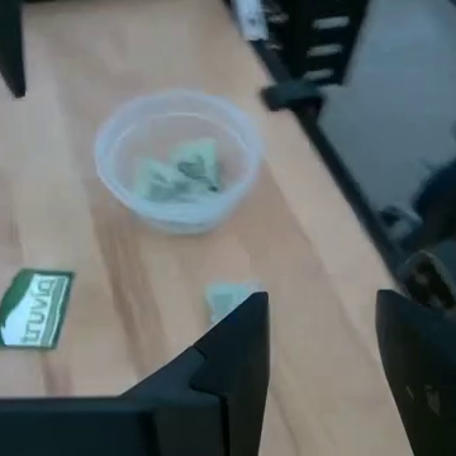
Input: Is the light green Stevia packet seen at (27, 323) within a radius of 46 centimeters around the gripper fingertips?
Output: Yes
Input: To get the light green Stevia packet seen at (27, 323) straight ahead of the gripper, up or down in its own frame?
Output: Down
